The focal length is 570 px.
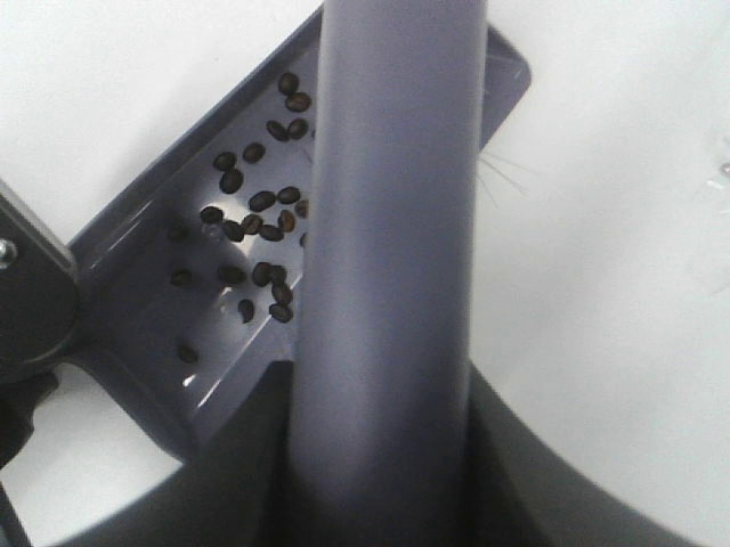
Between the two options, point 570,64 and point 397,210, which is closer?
point 397,210

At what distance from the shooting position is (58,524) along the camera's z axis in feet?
0.874

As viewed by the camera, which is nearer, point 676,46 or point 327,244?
point 327,244

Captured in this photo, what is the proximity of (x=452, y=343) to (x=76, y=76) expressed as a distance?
260mm

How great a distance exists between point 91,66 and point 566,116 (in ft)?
0.746

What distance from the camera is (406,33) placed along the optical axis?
0.312 feet

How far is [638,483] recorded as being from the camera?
264 mm

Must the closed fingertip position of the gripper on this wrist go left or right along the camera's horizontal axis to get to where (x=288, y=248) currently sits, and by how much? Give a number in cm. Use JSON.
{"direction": "left", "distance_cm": 3.7}

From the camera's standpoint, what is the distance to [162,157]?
0.274m

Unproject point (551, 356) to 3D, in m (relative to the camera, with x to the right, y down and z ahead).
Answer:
(0.087, 0.048, 0.267)

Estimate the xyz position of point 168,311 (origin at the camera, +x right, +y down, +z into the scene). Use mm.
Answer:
(-93, 27, 271)

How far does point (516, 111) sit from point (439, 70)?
18.8 cm

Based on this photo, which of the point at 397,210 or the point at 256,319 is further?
the point at 256,319

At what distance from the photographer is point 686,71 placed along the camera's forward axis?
0.277 meters

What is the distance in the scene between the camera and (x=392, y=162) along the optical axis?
0.092m

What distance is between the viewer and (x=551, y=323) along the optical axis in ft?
0.881

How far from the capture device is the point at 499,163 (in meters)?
0.267

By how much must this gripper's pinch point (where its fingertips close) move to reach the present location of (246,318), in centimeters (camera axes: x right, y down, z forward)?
(-5.6, -0.1, 15.0)

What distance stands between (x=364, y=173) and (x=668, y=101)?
0.242 meters

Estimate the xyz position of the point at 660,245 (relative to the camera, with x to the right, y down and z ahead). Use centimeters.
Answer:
(14.0, -0.4, 27.3)

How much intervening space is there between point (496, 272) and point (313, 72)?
130 millimetres

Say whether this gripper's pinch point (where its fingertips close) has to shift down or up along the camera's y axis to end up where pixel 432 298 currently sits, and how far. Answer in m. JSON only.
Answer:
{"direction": "up", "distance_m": 0.024}

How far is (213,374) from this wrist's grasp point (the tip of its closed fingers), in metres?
0.168

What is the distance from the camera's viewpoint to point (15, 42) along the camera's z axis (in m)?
0.278

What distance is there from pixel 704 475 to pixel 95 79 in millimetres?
340
